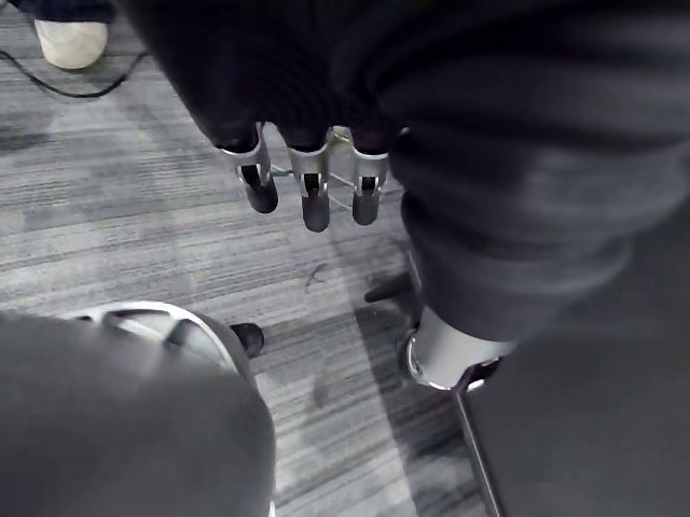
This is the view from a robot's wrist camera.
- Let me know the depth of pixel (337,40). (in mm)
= 52
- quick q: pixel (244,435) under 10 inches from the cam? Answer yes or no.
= yes
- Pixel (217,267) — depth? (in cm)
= 56
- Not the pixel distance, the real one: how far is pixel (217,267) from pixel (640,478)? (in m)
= 0.57
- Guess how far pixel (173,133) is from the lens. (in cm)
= 59
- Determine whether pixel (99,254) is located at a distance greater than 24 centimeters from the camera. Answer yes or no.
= yes
